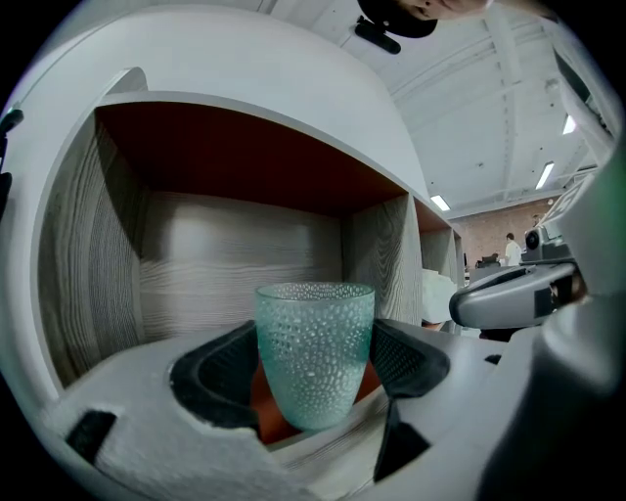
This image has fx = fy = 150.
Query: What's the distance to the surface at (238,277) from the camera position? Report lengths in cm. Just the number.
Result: 17.2
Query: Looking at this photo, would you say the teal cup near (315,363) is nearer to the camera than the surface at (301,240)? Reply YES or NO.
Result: YES
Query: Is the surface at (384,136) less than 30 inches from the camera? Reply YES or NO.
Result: YES
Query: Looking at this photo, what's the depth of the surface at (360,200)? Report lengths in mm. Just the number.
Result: 193
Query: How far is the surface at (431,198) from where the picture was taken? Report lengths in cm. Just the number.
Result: 261.0
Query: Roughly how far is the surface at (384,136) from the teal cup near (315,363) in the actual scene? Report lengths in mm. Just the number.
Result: 694
